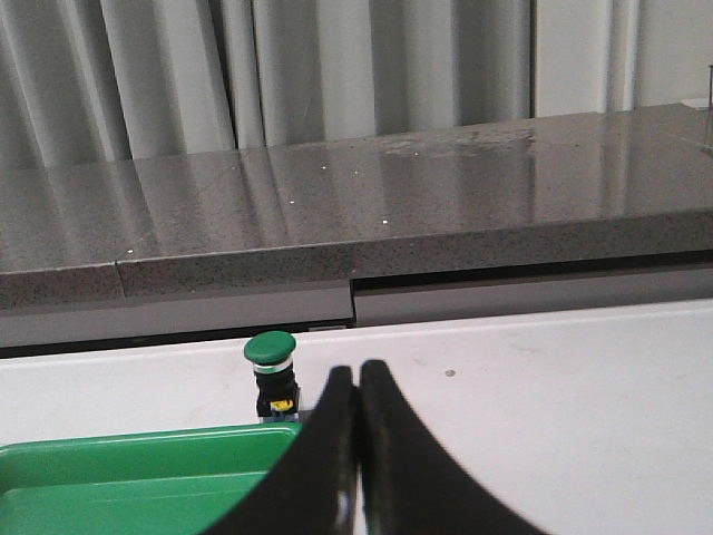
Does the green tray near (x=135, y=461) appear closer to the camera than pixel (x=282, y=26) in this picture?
yes

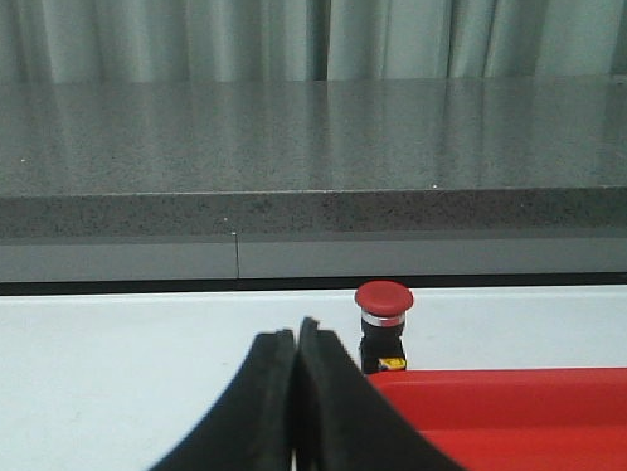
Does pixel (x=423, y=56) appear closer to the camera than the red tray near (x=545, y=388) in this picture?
no

